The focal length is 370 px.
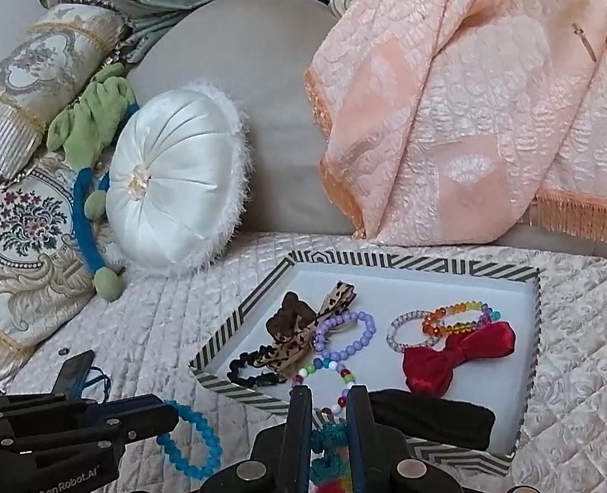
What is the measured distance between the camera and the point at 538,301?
12.06 inches

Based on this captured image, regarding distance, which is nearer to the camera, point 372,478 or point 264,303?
point 372,478

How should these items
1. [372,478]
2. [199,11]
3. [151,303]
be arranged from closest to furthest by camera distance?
1. [372,478]
2. [151,303]
3. [199,11]

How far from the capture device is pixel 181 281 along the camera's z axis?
643 mm

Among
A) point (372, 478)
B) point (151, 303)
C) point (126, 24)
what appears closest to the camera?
point (372, 478)

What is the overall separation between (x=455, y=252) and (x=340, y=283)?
185 millimetres

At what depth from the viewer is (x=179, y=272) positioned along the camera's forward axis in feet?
2.123

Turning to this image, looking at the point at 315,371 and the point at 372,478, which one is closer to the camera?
the point at 372,478

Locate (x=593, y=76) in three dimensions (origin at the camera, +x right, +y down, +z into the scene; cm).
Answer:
(32.3, -21.4, 29.7)

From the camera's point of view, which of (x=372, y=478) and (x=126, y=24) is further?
(x=126, y=24)

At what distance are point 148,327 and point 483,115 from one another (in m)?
0.562

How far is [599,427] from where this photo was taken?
202 mm

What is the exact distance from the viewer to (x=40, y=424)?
6.14 inches

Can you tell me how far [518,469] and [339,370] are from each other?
195mm

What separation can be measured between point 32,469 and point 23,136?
89.2cm

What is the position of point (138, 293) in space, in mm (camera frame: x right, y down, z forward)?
(-316, 82, 658)

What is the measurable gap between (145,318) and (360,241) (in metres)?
0.372

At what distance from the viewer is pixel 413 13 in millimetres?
435

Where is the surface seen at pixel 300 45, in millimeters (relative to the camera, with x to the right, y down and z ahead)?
(-9, -347, 571)

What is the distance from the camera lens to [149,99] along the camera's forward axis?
2.714ft

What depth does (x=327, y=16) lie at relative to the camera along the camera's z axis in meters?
0.578

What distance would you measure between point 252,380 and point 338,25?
1.748 feet

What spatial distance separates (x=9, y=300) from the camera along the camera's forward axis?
584 mm
